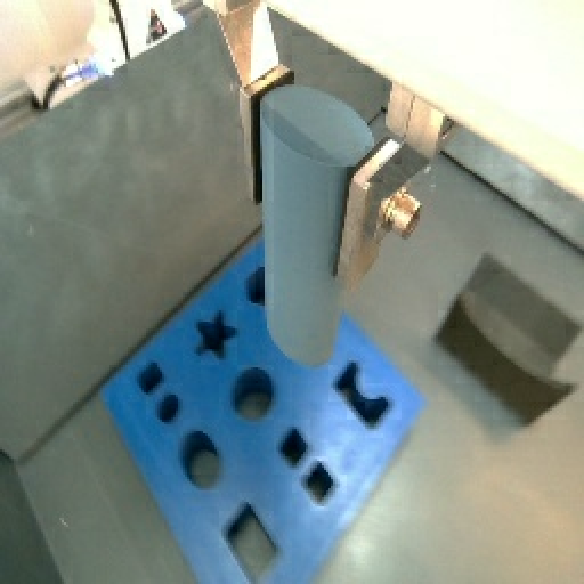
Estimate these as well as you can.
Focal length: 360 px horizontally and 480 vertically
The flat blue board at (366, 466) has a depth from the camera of 329 mm.
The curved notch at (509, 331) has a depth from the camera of 432 mm.
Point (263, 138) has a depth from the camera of 132 mm.
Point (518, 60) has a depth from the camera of 62 mm.
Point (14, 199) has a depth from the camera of 360 mm.
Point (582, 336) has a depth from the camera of 422 mm.
